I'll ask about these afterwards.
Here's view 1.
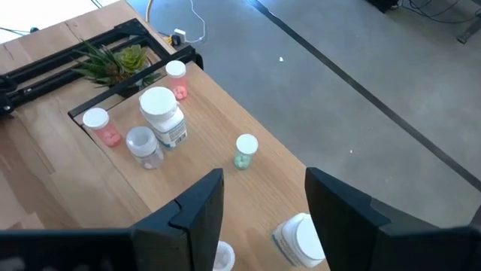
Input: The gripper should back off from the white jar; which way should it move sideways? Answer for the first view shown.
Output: Right.
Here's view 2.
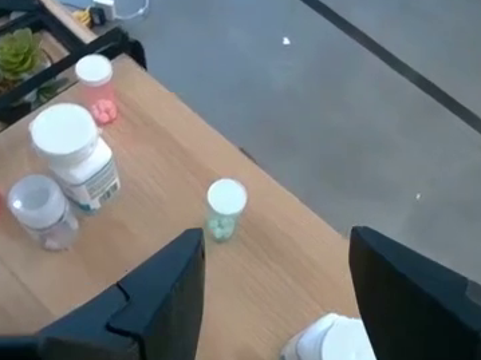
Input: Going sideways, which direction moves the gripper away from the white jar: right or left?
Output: Right.
